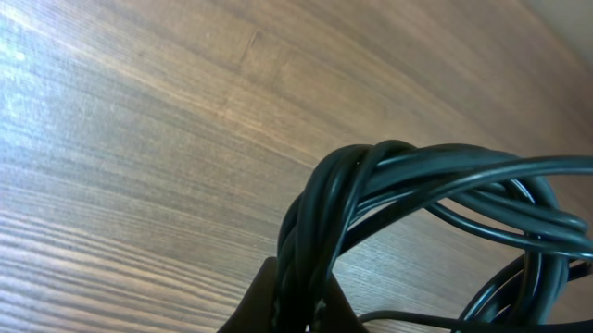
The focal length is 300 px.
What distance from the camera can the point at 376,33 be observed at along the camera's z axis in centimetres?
34.7

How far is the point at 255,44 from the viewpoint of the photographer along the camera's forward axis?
0.939ft

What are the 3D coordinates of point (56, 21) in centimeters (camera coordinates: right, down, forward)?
(-18.0, -11.0, 22.3)

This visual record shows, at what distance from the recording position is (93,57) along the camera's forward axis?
0.761ft

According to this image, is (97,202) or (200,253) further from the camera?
(200,253)

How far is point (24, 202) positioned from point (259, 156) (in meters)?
0.178

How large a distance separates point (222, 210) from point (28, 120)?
15.6cm

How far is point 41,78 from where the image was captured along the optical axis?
0.716 ft

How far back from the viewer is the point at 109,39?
0.237 m

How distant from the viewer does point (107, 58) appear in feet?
0.773

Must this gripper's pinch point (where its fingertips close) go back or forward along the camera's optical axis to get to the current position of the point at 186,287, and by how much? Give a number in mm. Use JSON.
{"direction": "forward", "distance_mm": 158}

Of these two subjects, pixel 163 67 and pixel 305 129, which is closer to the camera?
pixel 163 67

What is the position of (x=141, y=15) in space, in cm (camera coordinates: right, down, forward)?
(-12.9, -12.7, 24.7)

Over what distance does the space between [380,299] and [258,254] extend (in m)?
0.155

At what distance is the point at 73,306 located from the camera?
0.221 m

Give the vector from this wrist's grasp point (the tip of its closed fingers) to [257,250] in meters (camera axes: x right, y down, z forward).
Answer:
(-0.036, 0.043, 0.184)

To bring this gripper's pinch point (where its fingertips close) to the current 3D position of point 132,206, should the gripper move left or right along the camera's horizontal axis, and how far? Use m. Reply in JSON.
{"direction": "left", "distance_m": 0.131}

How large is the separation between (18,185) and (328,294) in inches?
9.81

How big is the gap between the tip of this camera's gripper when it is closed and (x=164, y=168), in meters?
0.192

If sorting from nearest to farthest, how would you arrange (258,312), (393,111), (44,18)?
(258,312), (44,18), (393,111)

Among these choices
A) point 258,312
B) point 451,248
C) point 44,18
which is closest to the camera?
point 258,312

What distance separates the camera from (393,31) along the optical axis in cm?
35.8

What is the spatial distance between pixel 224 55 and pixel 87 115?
12.2cm

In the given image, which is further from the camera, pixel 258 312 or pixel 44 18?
pixel 44 18

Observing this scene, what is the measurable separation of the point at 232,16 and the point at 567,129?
0.577m

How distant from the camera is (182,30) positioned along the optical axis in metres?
0.260

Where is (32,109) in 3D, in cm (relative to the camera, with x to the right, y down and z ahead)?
(-19.2, -4.2, 21.5)
